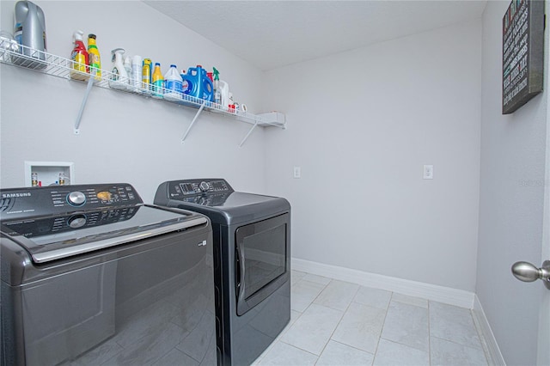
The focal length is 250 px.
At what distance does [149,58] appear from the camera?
1764mm

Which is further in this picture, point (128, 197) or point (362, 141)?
point (362, 141)

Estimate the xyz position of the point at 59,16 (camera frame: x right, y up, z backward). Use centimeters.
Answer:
(-113, 87, -133)

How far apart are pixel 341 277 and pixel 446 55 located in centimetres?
222

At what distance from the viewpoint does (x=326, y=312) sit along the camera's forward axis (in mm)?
2049

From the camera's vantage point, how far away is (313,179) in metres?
2.75

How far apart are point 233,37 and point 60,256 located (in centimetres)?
213

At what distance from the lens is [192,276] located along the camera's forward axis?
3.57 ft

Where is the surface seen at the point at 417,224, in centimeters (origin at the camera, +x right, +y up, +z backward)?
(127, -37, -226)

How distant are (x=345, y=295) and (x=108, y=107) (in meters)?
2.36

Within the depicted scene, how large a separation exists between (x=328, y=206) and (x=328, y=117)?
3.05ft

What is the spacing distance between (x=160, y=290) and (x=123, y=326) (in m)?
0.15

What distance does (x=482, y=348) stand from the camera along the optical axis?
163 centimetres

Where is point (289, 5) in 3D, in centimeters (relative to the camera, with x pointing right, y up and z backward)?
(10, 126, -180)

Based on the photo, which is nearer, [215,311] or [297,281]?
[215,311]

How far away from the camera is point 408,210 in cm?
229

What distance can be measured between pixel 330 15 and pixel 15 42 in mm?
1866

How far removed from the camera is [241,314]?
1.43m

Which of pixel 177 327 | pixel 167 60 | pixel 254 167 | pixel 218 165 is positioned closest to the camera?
pixel 177 327

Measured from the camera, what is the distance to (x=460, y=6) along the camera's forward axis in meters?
1.83

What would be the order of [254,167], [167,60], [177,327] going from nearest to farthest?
[177,327], [167,60], [254,167]

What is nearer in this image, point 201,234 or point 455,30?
point 201,234

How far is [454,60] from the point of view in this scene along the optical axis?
6.76 feet
